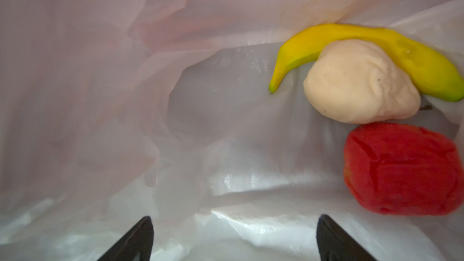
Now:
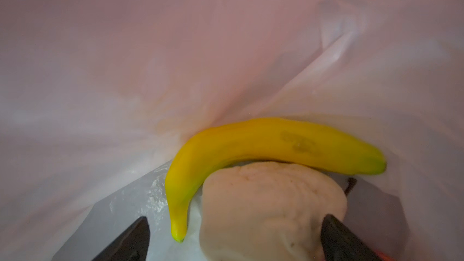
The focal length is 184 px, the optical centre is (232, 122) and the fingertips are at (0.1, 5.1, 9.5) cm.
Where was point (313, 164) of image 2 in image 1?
[411, 72]
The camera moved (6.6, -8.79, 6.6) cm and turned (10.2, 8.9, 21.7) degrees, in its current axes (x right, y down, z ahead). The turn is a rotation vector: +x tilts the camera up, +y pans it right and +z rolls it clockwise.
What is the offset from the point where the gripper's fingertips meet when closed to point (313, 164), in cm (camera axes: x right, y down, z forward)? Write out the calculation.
Same point in image 1: (411, 72)
Lens distortion: small
Without the rotation = (411, 72) rotated by (-10.2, -8.9, -21.7) degrees = (336, 62)
Shift in y = 62 - 164 = -102 px
Pixels from centre = 62 - 122 = -60 px
Depth = (focal length * move down - pixels from centre * move ahead) / shift = (184 * (-8.79) - (-60) * 6.6) / (-102) = (-1617.36 - (-396)) / (-102) = -1221.36 / (-102) = 12.0 cm
Right of the camera: about 5.3 cm
Down from the camera: about 2.5 cm
From the fingertips = (right, down, depth) - fingertips = (5.3, 2.5, 12.0) - (0.1, 5.1, 9.5) = (5.2, -2.6, 2.5) cm
Is that point where the fingertips would close? no
